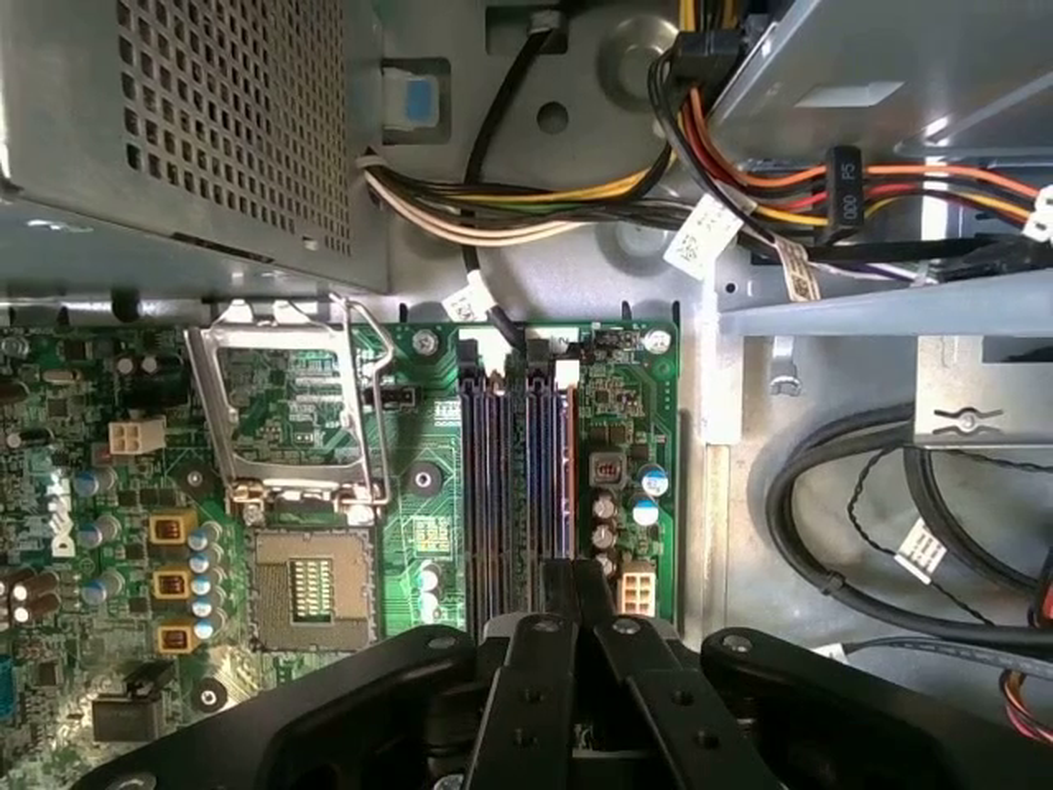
Which side of the image has the square processor socket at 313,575 in it, left or right?
Answer: Left.
Which direction of camera yaw, right or left, would take the motherboard at 239,502 farther from the middle of the image?
Answer: Right.
A hand reaching in from which edge of the photo is less likely to knock the square processor socket, left or right?
Answer: Right.
